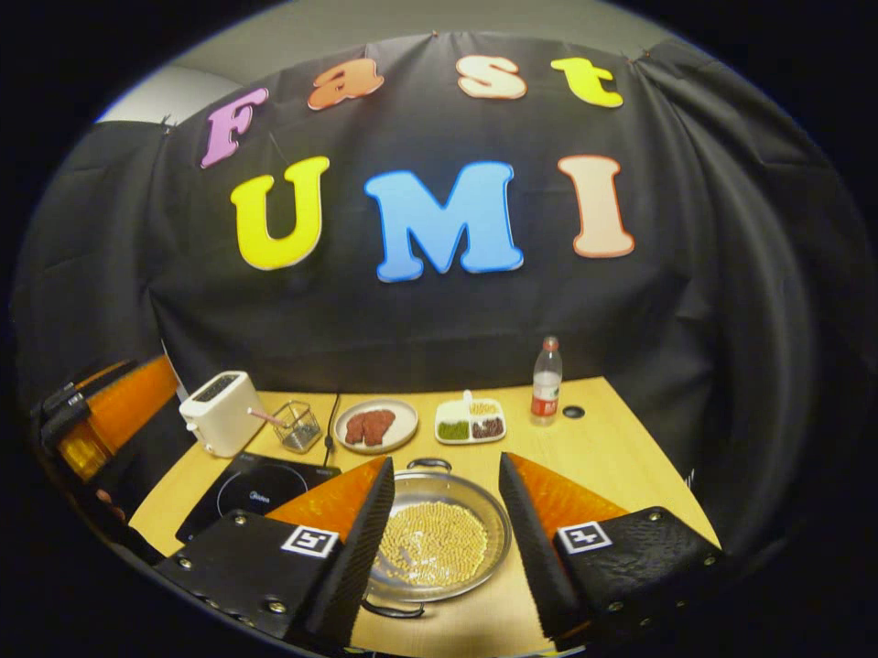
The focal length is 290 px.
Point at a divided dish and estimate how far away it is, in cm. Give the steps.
Position in the image: (470, 423)
Endpoints: (436, 419), (504, 416)
Size in the image = sqrt((504 - 436)^2 + (419 - 416)^2) = 68 px
True size: about 15.8 cm
Depth = focal length * true size / size in the image = 290 * 15.8 / 68 = 67.4 cm
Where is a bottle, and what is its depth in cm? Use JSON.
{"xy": [547, 382], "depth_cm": 57.0}
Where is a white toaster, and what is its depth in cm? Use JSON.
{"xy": [219, 414], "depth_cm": 49.4}
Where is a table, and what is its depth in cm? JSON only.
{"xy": [633, 457], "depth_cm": 44.7}
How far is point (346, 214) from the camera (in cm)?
62.4
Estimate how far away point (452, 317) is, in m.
0.704
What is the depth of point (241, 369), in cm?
74.5
